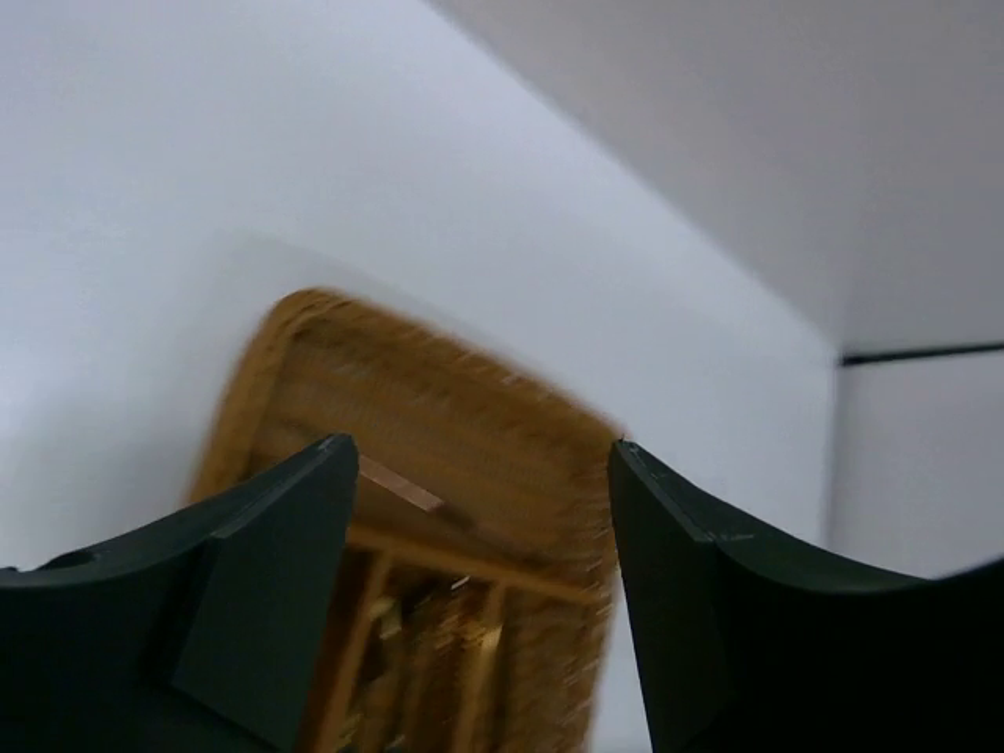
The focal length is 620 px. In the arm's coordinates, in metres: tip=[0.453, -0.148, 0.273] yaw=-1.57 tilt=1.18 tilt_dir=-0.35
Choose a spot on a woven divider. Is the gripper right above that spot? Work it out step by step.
Woven divider: pixel (496, 446)
Spot straight below the gripper: (232, 467)
Offset right in the picture ~ 0.198 m
Offset up in the picture ~ 0.023 m
Picture right, in the arm's axes = (cos(yaw), sin(yaw)) = (cos(-1.57), sin(-1.57)) = (0.001, -1.000)
Picture up, in the arm's axes = (-sin(yaw), cos(yaw)) = (1.000, 0.001)
Move = offset right * picture right + offset up * picture up = 0.198 * (0.001, -1.000) + 0.023 * (1.000, 0.001) = (0.023, -0.198) m
Goal = tip + move = (0.453, -0.148) + (0.023, -0.198) = (0.476, -0.346) m
Distance to move = sqrt(0.023**2 + (-0.198)**2) = 0.199 m
Lined up (within 0.02 m)? 0.199 >= 0.02, so no
